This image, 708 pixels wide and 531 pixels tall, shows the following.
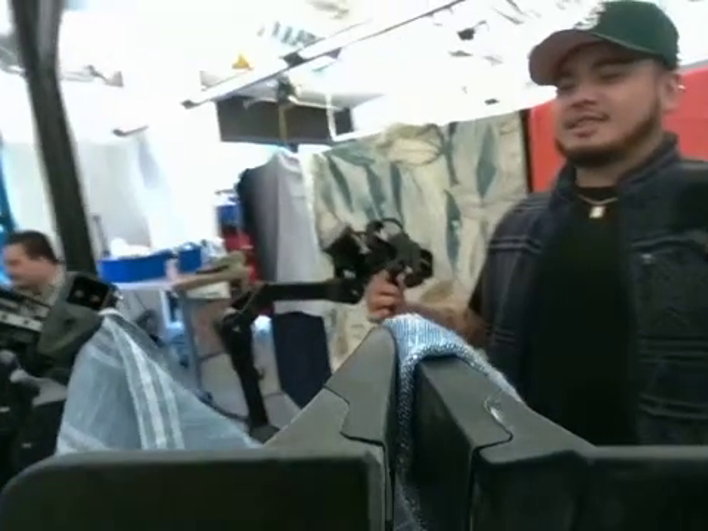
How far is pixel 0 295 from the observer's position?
500 mm

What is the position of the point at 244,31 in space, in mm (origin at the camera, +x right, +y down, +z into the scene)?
(-716, -1523, 3110)

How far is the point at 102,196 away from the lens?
12.078 ft

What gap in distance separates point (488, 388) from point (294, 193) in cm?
246.3

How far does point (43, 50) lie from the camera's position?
0.650 m

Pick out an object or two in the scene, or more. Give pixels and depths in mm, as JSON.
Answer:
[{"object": "person", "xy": [601, 295], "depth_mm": 598}, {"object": "shirt", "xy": [418, 342], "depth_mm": 94}]

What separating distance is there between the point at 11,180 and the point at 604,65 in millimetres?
3846

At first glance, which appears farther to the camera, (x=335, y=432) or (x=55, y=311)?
(x=55, y=311)

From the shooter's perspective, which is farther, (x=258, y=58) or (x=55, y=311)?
(x=258, y=58)

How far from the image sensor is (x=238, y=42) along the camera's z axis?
3.233 metres

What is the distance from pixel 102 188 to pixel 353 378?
4.141m

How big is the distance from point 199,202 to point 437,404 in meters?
4.167

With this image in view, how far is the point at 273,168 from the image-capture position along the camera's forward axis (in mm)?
2552

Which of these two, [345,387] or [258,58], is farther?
[258,58]

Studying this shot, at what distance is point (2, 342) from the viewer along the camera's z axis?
487 millimetres

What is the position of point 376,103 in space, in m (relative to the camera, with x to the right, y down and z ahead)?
(0.206, -1.448, 4.297)

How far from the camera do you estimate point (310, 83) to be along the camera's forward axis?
158.79 inches

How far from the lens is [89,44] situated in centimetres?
324.4
